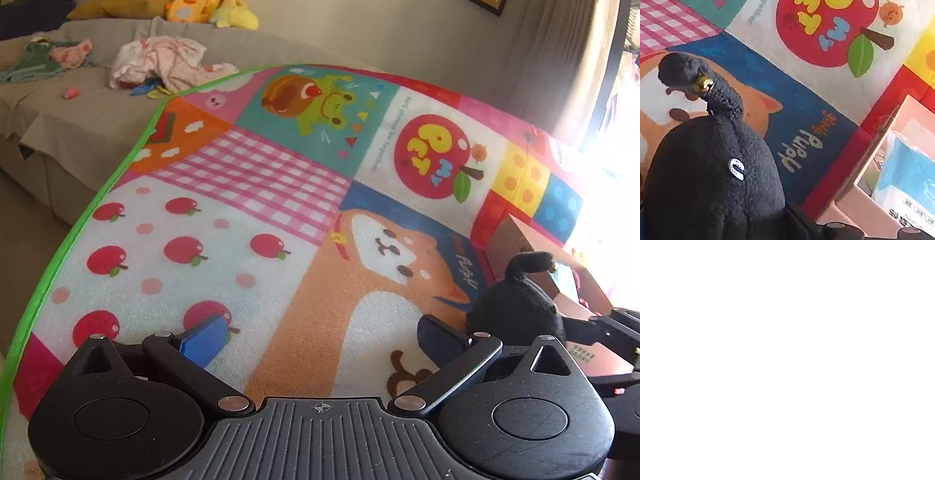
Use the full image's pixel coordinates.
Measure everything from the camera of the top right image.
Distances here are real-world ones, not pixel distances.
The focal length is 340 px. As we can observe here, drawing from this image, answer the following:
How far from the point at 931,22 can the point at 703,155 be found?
0.349 meters

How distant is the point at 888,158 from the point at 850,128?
0.135 meters

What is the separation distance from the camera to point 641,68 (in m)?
0.286

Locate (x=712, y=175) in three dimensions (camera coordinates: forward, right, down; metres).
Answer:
(0.111, -0.024, 0.018)

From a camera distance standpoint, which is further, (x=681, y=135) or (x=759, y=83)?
(x=759, y=83)

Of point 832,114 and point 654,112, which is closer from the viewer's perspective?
point 654,112

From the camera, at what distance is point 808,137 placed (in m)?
0.317

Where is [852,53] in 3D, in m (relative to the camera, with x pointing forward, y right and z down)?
(0.394, 0.078, -0.077)

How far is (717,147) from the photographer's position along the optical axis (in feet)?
0.377

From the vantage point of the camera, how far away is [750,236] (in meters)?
0.111

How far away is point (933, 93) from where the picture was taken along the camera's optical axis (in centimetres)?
37.3

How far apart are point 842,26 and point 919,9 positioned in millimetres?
98

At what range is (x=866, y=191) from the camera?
220 mm

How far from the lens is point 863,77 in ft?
1.290

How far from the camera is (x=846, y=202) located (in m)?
0.173

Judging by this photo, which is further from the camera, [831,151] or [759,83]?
[759,83]

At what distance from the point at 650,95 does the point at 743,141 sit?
17.2cm

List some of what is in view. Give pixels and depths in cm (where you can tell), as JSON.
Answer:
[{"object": "box", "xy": [862, 180]}, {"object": "black plush cat", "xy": [715, 185], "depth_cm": 10.9}]
